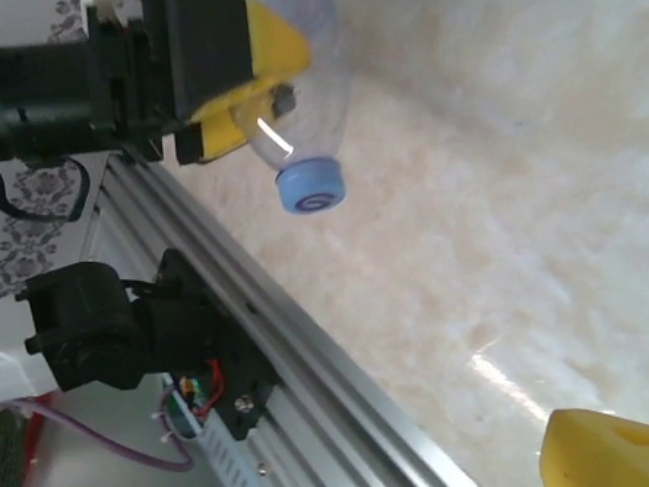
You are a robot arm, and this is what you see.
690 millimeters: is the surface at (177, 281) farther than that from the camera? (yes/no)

no

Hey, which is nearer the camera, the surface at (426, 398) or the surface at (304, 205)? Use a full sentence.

Of the surface at (426, 398) and the surface at (304, 205), the lower depth value goes to the surface at (304, 205).

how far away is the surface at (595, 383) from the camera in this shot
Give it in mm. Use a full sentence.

The surface at (595, 383) has a depth from the camera of 273 millimeters.

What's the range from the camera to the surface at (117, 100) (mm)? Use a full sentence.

From the viewpoint of this photo, the surface at (117, 100) is 240 millimeters away.

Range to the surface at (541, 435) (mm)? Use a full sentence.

Looking through the camera, the surface at (541, 435) is about 288 millimeters away.

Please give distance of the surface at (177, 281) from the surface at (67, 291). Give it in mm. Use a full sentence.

The distance separating the surface at (177, 281) and the surface at (67, 291) is roughly 137 millimeters.

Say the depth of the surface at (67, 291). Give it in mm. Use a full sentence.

The camera is separated from the surface at (67, 291) by 401 millimeters.

